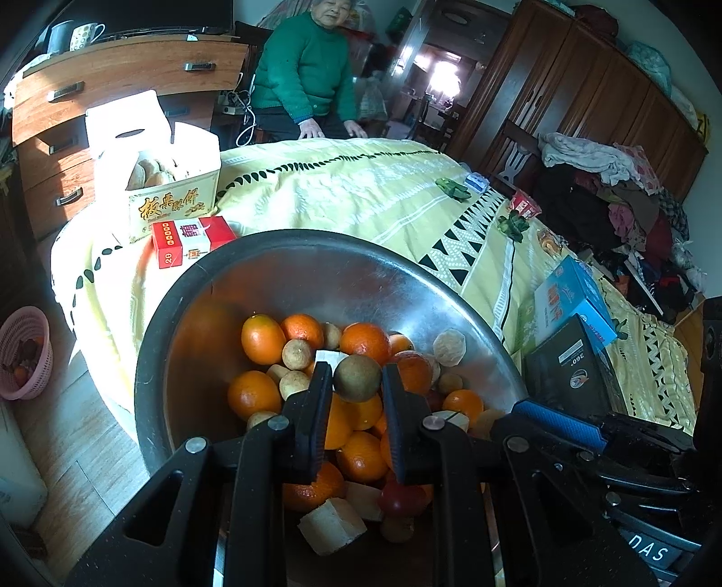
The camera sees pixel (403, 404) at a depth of 9 centimeters.
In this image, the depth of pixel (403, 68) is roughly 170 centimeters.
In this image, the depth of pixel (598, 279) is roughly 100 centimeters.
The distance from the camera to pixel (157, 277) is 21 centimeters.
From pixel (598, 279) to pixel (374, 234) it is 129 centimeters.
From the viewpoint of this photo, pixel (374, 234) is 42 centimeters away.
